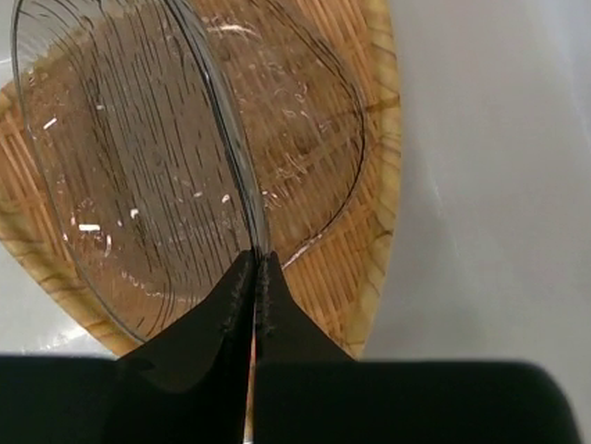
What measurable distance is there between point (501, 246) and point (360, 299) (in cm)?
9.0

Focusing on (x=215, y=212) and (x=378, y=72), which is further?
(x=378, y=72)

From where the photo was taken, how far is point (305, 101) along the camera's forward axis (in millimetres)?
256

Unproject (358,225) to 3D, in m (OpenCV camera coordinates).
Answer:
(0.028, 0.001, 0.241)

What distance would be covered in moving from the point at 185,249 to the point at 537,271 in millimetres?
176

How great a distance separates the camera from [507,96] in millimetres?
276

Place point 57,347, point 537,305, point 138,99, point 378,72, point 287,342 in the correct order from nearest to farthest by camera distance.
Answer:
point 287,342
point 138,99
point 378,72
point 537,305
point 57,347

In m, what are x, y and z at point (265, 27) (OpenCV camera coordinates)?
(-0.014, -0.094, 0.258)

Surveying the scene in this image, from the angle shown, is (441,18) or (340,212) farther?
(441,18)

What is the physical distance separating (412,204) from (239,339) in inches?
8.00

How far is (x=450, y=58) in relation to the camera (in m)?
0.279

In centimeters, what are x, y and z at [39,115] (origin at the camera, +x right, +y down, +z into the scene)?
(-9.3, -3.8, 19.3)

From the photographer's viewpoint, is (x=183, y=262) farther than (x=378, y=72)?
No

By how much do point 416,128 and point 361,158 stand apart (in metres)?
0.050

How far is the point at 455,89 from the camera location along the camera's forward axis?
279 millimetres

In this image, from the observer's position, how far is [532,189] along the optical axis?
10.74 inches

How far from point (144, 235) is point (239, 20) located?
12.4 cm

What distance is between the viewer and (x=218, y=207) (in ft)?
0.619

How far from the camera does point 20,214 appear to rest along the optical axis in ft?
0.855

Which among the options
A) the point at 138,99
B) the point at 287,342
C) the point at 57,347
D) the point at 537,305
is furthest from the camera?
the point at 57,347

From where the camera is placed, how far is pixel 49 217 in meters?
0.264

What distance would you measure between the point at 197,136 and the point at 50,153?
0.189 feet

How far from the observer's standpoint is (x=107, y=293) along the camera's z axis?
20.9cm
